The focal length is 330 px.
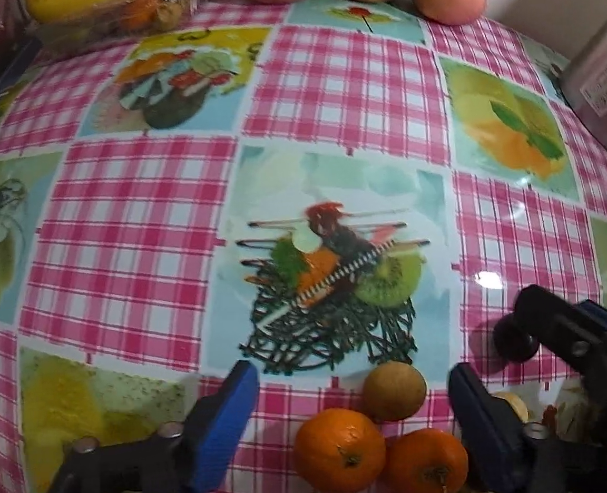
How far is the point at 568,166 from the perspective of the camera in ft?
0.612

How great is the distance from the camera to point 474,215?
0.541 feet

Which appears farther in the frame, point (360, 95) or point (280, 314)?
point (360, 95)

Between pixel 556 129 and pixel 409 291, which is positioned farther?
pixel 556 129

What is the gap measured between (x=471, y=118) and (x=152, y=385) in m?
0.248

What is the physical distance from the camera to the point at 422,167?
0.568 feet

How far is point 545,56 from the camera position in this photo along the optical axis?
9.93 inches

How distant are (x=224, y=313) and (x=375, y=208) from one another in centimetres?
9.1

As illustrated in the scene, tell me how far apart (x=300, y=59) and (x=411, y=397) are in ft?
0.698

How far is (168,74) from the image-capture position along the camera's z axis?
19.1 centimetres

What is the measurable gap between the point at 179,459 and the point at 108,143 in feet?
0.606

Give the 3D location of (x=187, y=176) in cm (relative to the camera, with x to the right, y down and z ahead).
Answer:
(-6.3, -3.8, 16.4)

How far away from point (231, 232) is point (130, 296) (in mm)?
60

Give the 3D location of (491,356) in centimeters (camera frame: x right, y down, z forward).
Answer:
(9.5, 5.5, 13.8)

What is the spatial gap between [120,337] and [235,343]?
0.195 ft

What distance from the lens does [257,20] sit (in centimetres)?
22.0

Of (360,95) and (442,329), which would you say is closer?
(442,329)

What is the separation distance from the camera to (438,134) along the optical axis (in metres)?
0.182

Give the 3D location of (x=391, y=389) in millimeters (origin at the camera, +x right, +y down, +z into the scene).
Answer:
(34, 56, 114)

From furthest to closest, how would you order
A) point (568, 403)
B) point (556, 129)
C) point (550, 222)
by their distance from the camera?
point (556, 129), point (550, 222), point (568, 403)

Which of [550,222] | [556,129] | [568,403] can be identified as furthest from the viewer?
[556,129]

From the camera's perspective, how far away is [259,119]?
178mm

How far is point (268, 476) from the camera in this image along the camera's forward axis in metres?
0.117
